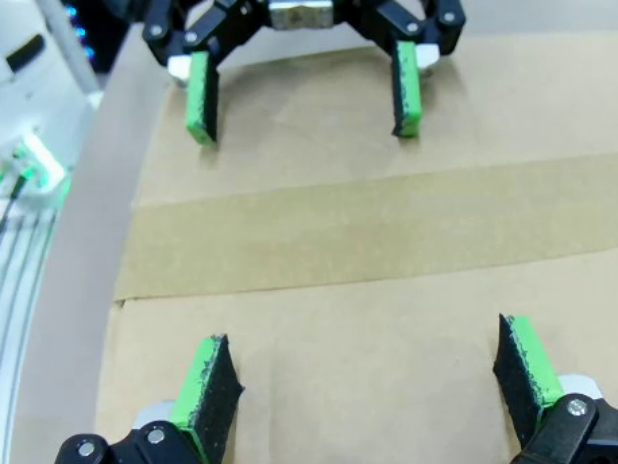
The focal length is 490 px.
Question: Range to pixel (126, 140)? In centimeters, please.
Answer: About 41.7 cm.

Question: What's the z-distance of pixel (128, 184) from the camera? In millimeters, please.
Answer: About 384 mm.

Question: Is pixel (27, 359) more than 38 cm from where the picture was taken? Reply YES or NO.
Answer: NO.

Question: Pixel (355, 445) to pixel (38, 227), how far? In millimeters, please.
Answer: About 545 mm.

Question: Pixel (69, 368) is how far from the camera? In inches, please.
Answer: About 11.5 in.

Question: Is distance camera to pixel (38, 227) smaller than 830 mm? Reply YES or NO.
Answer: YES.

